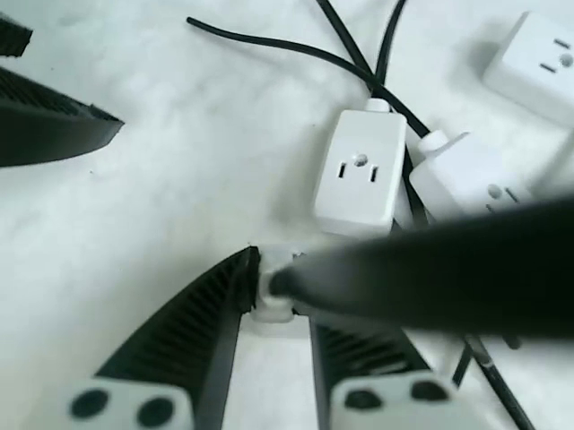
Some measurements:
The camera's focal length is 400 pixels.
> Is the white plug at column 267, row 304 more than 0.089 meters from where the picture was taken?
Yes.
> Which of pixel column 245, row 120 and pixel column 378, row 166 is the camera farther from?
Pixel column 245, row 120 lies farther out.
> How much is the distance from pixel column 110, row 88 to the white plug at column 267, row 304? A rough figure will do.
It's about 0.13 meters.
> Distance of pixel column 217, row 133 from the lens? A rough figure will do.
The camera is 0.18 meters from pixel column 217, row 133.
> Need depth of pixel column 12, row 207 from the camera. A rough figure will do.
It's roughly 0.17 meters from the lens.
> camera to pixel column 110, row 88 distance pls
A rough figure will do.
I'd say 0.19 meters.
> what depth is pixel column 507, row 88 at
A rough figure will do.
Roughly 0.18 meters from the viewpoint.
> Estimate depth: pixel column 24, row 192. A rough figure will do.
Approximately 0.17 meters.
